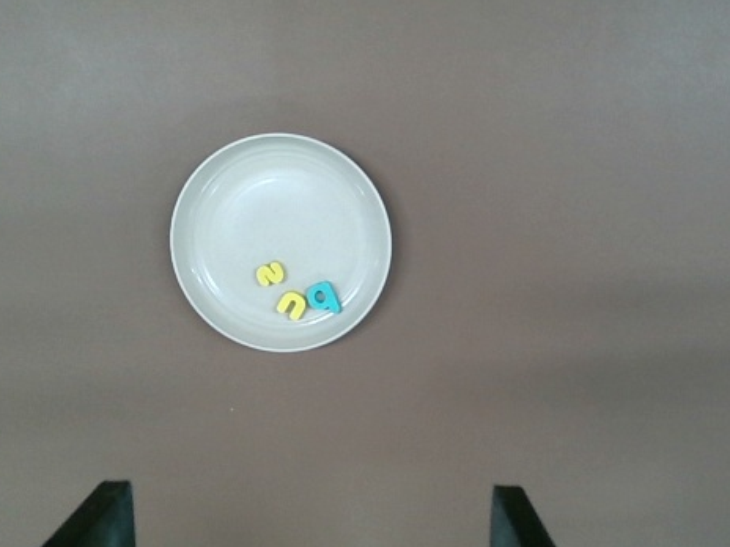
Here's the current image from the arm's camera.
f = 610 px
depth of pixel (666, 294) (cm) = 56.9
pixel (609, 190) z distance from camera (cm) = 55.2
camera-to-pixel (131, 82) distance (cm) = 54.4
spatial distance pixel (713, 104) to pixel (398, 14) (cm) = 28.7
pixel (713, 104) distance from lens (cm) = 53.4
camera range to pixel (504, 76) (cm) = 53.4
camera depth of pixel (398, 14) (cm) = 52.6
